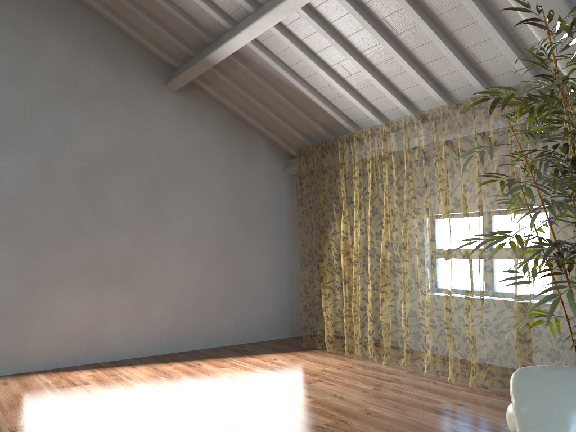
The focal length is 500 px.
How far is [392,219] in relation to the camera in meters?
13.9

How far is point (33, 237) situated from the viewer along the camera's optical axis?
5.19 meters

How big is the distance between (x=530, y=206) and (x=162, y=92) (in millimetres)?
4632

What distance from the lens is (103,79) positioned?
5718mm

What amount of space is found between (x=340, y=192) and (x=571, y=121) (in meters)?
14.2

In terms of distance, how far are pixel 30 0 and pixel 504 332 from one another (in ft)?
36.4

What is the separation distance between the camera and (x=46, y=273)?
17.2 ft

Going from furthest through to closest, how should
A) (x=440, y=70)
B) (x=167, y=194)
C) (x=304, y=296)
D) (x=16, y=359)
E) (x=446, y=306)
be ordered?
(x=446, y=306) > (x=304, y=296) > (x=167, y=194) > (x=16, y=359) > (x=440, y=70)

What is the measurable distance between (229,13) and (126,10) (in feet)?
4.46

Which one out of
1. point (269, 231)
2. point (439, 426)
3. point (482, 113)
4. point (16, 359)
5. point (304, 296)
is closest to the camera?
point (439, 426)

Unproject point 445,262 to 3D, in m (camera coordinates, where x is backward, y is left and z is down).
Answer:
(-18.90, -5.96, 1.76)

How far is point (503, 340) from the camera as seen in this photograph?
1146 cm

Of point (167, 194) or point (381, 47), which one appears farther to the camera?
point (167, 194)

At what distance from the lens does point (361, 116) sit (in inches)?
223

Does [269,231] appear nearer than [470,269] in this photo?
Yes

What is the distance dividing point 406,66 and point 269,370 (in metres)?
3.23

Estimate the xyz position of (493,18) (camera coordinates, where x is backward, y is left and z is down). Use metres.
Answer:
(-3.82, -1.57, -1.51)

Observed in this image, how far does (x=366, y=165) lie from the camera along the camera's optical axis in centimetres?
1566

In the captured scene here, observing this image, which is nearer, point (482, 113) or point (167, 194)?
point (167, 194)

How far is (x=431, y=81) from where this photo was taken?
15.4 ft

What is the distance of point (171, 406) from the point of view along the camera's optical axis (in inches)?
153

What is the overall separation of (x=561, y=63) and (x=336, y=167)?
42.7 ft

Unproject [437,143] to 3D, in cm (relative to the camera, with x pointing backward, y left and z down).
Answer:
(-2015, -603, -292)
